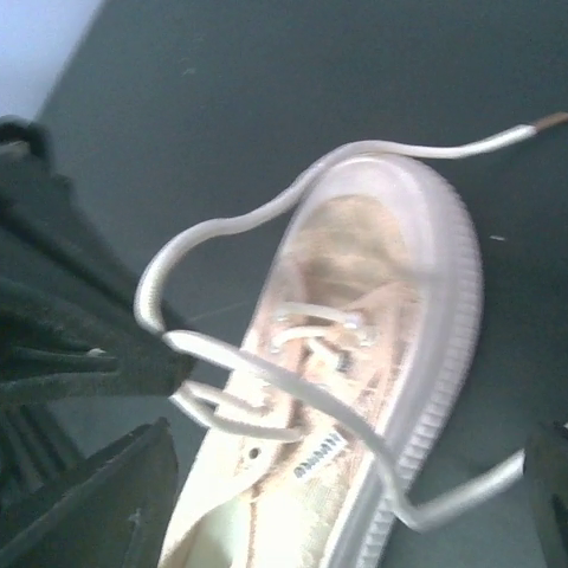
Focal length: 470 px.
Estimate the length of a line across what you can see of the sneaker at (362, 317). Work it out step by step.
Actual size ≈ 18.1 cm
Opposite edges: (346, 146), (385, 543)
Size in the image = √((385 - 346)² + (543 - 146)²) = 399 px
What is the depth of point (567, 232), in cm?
20.7
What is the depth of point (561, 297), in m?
0.20
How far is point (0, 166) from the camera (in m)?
0.13
